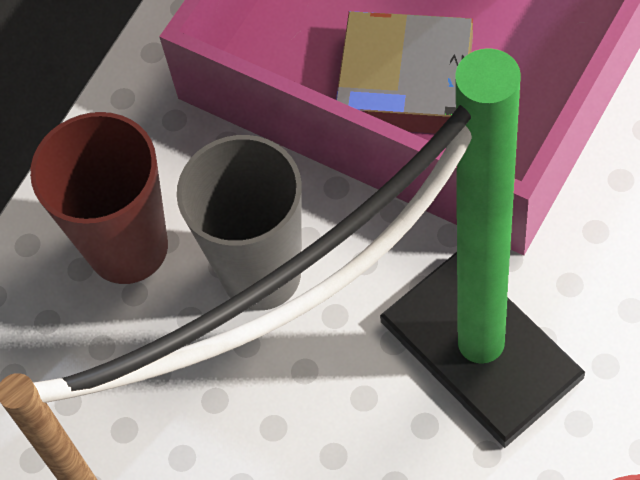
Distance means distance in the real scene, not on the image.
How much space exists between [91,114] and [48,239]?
121 millimetres

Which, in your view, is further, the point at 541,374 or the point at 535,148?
the point at 535,148

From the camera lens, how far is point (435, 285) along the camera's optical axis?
96.9 centimetres

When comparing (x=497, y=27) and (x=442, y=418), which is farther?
(x=497, y=27)

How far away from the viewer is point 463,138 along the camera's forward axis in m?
0.71

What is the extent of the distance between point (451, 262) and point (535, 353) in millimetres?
79

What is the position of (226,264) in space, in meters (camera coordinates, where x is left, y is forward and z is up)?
(0.055, 0.915, -0.014)

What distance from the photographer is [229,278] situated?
0.94 meters

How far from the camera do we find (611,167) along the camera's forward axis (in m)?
1.01

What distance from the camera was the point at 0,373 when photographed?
98.3cm

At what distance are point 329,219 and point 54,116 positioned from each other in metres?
0.41

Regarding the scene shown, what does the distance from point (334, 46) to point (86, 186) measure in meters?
0.20

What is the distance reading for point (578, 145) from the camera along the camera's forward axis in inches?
39.28

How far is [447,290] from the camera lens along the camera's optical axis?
967 mm

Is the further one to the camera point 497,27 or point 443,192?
point 497,27

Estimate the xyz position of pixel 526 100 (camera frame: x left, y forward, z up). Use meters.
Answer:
(-0.137, 1.037, 0.092)

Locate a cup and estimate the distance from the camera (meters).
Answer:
[244, 207], 0.972 meters

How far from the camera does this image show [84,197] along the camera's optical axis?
0.99m
